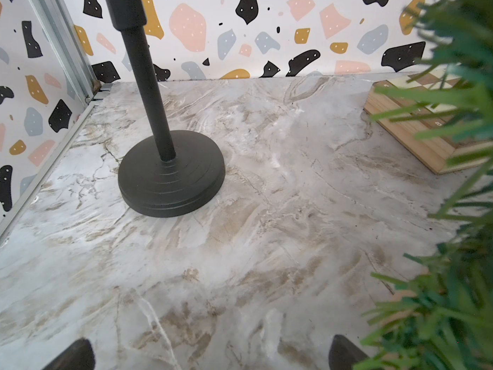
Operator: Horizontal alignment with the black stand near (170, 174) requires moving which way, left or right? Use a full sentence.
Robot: For alignment with the black stand near (170, 174), the direction of travel is left.
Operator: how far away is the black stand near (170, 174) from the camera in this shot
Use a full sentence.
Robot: The black stand near (170, 174) sits 24.0cm from the camera.
